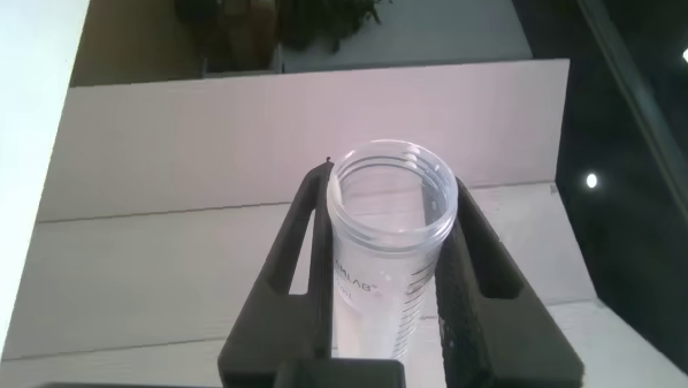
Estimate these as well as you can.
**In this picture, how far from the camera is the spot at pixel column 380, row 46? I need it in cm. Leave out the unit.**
396.8

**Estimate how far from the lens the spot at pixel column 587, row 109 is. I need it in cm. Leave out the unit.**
362.1

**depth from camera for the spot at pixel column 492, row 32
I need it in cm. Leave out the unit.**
415.6

